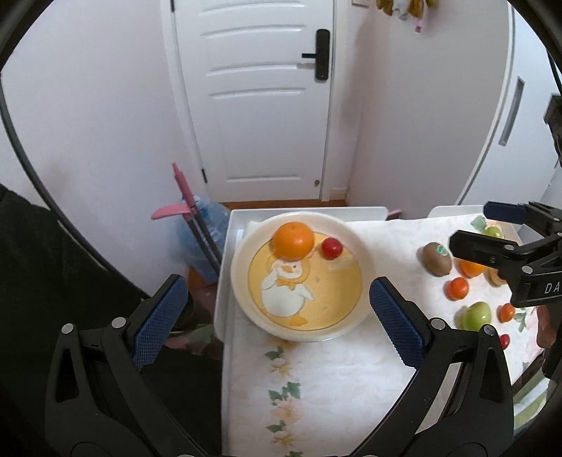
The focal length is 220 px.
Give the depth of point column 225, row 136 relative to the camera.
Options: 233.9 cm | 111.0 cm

111.0 cm

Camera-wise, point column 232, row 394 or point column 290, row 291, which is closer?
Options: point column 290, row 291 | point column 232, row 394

point column 232, row 394

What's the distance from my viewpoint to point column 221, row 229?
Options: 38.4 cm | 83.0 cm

83.0 cm

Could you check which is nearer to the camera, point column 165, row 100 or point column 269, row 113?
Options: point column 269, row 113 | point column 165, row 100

point column 165, row 100

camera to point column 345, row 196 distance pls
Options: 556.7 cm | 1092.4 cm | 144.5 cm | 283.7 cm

144.5 cm

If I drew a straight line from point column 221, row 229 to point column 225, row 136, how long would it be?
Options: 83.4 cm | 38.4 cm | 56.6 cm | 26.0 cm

56.6 cm

